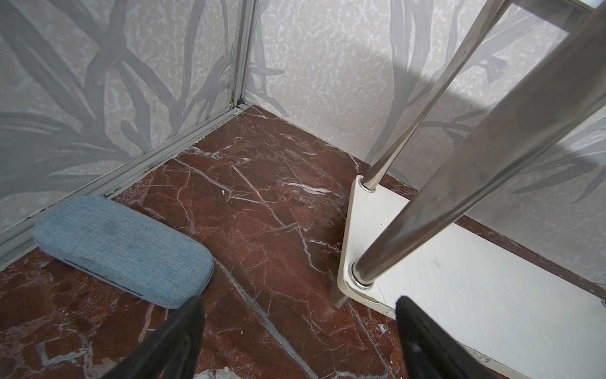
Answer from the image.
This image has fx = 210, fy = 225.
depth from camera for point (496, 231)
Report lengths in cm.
About 57.9 centimetres

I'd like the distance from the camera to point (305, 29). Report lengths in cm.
About 46.6 centimetres

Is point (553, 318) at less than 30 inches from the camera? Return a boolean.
True

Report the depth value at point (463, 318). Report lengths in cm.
About 24.1 centimetres

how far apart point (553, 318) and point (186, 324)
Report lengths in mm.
About 464 millimetres

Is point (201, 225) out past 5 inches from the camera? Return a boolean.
True

